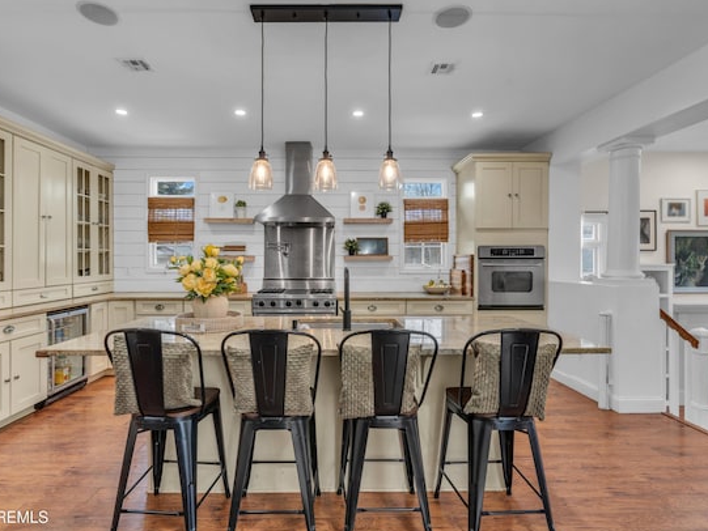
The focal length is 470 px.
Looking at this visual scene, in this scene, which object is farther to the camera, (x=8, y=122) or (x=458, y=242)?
(x=458, y=242)

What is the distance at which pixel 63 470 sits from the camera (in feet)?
9.11

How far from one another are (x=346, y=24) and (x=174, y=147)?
3.47 metres

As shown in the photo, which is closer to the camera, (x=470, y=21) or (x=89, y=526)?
(x=89, y=526)

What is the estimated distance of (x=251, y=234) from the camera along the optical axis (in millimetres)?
5584

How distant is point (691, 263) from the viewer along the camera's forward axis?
227 inches

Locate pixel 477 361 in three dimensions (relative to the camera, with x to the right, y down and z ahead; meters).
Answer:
(0.54, 0.42, 2.07)

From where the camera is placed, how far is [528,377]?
2020 mm

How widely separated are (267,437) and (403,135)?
352 centimetres

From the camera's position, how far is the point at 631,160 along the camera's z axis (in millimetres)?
4063

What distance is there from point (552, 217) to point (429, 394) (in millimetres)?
3264

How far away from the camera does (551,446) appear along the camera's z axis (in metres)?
3.25

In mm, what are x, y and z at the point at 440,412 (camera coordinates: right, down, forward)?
(469, 802, 2565)

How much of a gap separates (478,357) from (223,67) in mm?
2591

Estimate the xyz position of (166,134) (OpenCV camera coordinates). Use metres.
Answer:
(-1.99, -1.40, 4.88)

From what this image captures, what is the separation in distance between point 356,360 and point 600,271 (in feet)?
16.1

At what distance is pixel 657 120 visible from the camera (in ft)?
11.3

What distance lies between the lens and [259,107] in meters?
4.06

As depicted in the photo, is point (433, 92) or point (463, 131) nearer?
point (433, 92)

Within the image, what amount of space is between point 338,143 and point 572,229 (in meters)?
2.72

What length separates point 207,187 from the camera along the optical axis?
5.55 metres

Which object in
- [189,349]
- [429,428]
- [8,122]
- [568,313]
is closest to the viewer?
[189,349]

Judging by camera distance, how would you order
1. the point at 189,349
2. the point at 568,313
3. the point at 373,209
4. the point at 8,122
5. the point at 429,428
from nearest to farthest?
the point at 189,349 → the point at 429,428 → the point at 8,122 → the point at 568,313 → the point at 373,209
